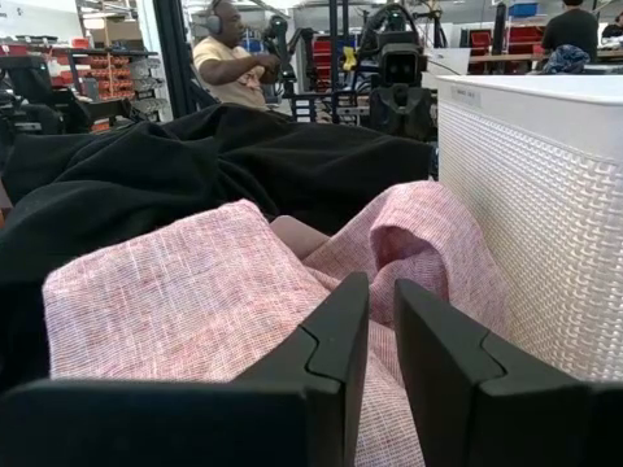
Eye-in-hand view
Tell me if the surface at column 79, row 331 is nearer to the camera than 200 mm. Answer yes or no. Answer: yes
Give the 3D distance separating the surface at column 60, row 358 and the surface at column 52, row 350. A rough figure will do. Answer: roughly 4 mm
If I'm looking through this camera, how far away is the surface at column 173, row 188? A rough figure will do. Answer: roughly 241 mm
Estimate the true distance between the surface at column 473, row 387 and the surface at column 173, row 188. A rough figure will do. Answer: roughly 215 mm
